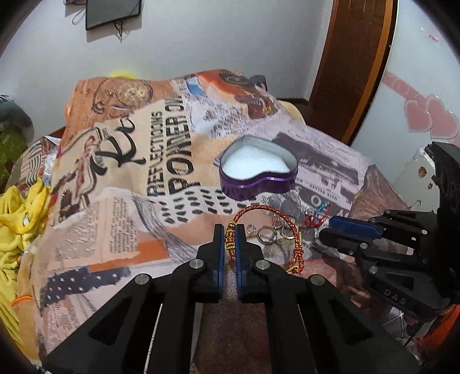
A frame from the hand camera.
Identify whichever of the purple heart-shaped tin and the jewelry located at (261, 239) lies farther from the camera.
A. the jewelry
B. the purple heart-shaped tin
Answer: B.
Width across the jewelry located at (261, 239), please.
A. 37mm
B. 22mm
Answer: B.
how far between the jewelry located at (261, 239) and the purple heart-shaped tin located at (267, 181)
A. 70mm
B. 36mm
Answer: A.
